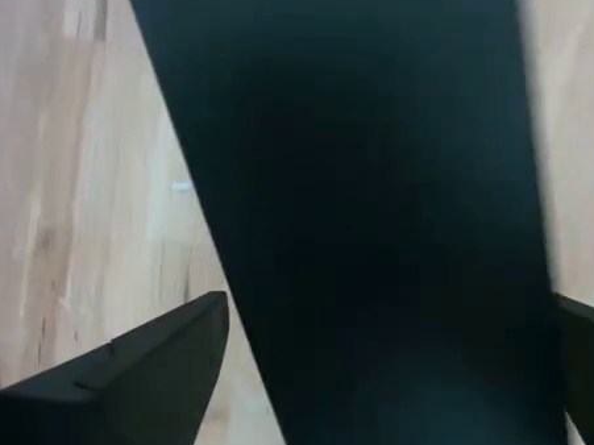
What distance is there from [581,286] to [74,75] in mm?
227

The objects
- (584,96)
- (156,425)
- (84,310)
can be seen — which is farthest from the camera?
(84,310)

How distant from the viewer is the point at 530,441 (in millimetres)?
89

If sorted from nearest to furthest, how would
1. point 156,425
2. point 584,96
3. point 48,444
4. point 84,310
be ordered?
point 48,444 < point 156,425 < point 584,96 < point 84,310

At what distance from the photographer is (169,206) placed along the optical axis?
181 mm

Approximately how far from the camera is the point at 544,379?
0.283ft

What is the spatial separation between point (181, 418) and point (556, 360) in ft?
0.257

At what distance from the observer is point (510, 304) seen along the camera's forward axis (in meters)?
0.084

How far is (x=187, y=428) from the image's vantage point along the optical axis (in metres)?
0.085

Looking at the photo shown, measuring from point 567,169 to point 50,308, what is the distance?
0.719 ft

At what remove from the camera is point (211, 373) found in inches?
3.74

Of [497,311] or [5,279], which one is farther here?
[5,279]

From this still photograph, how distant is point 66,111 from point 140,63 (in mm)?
37

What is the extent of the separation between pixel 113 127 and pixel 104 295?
0.070 metres

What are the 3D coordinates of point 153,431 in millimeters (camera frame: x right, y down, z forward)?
(-24, 35, 73)

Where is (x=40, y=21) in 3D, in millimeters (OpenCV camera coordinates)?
(-109, -86, 192)

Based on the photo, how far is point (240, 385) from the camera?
0.172 meters

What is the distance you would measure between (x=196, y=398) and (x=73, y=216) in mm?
128

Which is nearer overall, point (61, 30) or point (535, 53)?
point (535, 53)

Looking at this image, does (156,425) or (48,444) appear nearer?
(48,444)

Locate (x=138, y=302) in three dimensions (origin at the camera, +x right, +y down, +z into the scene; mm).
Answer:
(-64, 33, 180)

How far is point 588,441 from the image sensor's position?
0.253 feet

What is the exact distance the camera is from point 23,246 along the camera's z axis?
0.617 ft
